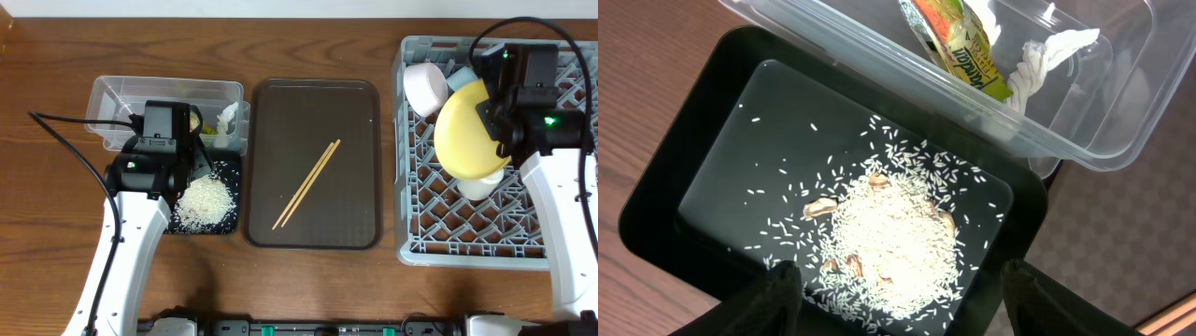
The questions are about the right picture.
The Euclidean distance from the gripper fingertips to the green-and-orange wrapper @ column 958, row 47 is 19.9 centimetres.
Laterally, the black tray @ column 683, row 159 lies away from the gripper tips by 17.2 centimetres left.
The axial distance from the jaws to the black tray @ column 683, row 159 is 14.7 centimetres.
